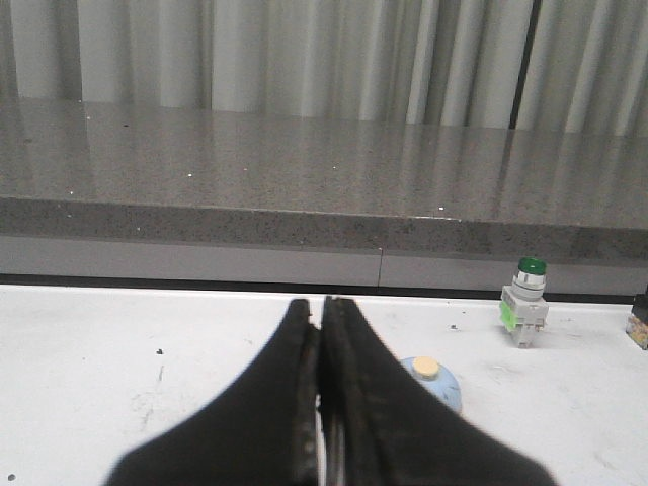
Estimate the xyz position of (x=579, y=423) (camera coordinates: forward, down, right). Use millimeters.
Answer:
(383, 156, 195)

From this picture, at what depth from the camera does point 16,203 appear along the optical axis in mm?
493

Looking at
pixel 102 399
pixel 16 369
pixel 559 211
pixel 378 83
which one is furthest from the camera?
pixel 378 83

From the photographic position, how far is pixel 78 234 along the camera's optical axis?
1.671 ft

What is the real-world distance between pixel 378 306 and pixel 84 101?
2.831 ft

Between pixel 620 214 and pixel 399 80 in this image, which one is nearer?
pixel 620 214

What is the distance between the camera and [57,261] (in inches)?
20.74

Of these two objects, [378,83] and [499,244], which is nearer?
[499,244]

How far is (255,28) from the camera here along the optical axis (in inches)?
41.47

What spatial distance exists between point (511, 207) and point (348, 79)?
25.39 inches

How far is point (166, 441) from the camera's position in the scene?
0.202ft

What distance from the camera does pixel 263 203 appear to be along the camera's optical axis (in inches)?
20.77

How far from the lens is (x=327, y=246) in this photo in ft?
1.725

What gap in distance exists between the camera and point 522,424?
0.378 m

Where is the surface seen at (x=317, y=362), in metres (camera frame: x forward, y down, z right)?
(0.106, 0.030, -0.002)

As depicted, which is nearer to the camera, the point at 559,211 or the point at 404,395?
the point at 404,395

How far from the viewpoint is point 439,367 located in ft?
1.232

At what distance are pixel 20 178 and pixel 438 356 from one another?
479 millimetres

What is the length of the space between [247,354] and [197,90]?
80.7 cm

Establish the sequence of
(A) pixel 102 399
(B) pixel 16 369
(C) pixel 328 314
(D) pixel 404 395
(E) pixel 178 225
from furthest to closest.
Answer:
(E) pixel 178 225, (B) pixel 16 369, (A) pixel 102 399, (C) pixel 328 314, (D) pixel 404 395

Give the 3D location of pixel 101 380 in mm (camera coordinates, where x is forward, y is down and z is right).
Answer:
(394, 126, -176)

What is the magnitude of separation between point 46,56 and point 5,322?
2.589ft

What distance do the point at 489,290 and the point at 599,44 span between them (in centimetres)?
80.0
